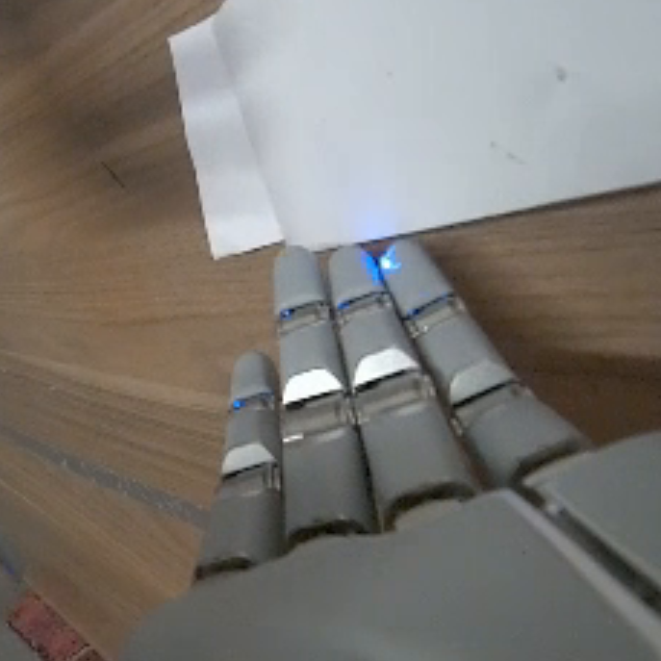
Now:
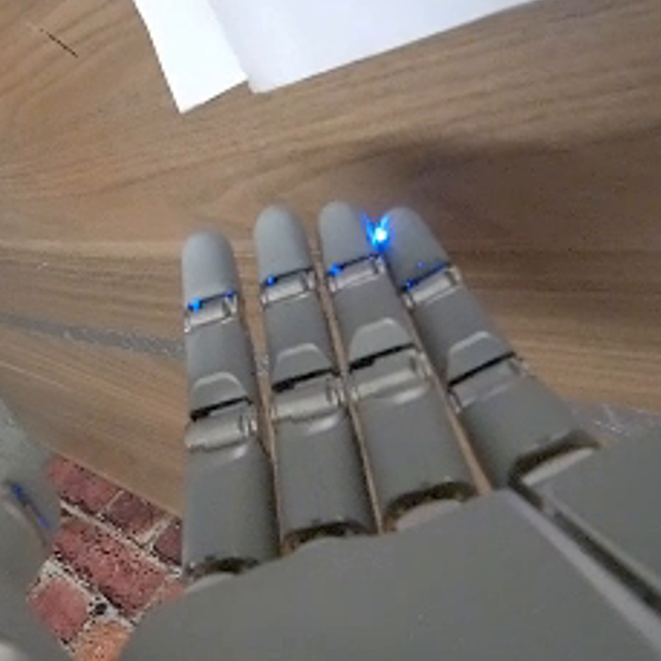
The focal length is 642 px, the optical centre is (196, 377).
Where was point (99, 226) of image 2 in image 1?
[117, 359]
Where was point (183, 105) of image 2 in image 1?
[218, 252]
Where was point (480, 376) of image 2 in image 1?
moved
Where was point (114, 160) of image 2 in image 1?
[143, 295]
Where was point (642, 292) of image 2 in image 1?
out of view
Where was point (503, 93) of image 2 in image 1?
[570, 299]
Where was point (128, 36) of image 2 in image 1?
[176, 175]
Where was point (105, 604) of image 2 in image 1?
out of view
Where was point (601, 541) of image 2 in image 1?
on the gripper
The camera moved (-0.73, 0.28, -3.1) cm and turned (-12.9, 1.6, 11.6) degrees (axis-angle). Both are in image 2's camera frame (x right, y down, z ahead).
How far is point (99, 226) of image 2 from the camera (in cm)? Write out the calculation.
Same point in image 1: (117, 359)
Lens distortion: small, but non-square pixels can throw off triangulation
Estimated depth ≈ 41.8 cm
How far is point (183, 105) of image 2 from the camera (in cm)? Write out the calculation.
Same point in image 1: (218, 252)
Lens distortion: small, but non-square pixels can throw off triangulation
Estimated depth ≈ 29.0 cm
